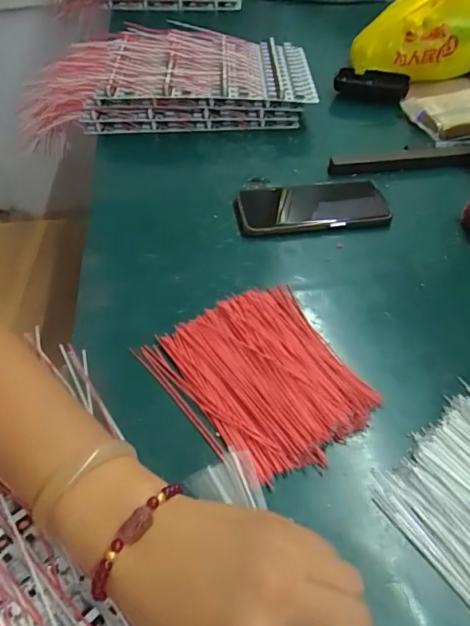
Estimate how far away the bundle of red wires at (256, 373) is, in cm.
35.8
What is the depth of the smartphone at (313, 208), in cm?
50.5
